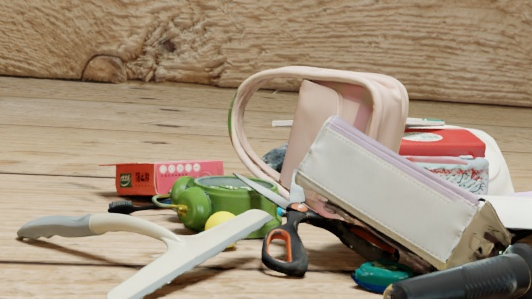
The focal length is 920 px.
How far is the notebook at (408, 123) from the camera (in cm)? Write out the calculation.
Endpoints: (270, 122), (445, 122)
Real size ~ 25.6 cm
Apparent size = 445 - 270 = 175 px
Depth = focal length * real size / apparent size = 920 * 25.6 / 175 = 134.6 cm
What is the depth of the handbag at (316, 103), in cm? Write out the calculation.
Endpoints: (227, 128), (405, 128)
Real size ~ 22.7 cm
Apparent size = 405 - 227 = 178 px
Depth = focal length * real size / apparent size = 920 * 22.7 / 178 = 117.3 cm
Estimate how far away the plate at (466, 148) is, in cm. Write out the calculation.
Endpoints: (402, 139), (514, 189)
Real size ~ 18.4 cm
Apparent size = sqrt((514 - 402)**2 + (189 - 139)**2) = 123 px
Depth = focal length * real size / apparent size = 920 * 18.4 / 123 = 137.6 cm
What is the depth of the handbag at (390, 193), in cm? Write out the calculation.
Endpoints: (310, 148), (498, 253)
Real size ~ 22.4 cm
Apparent size = sqrt((498 - 310)**2 + (253 - 148)**2) = 215 px
Depth = focal length * real size / apparent size = 920 * 22.4 / 215 = 95.9 cm
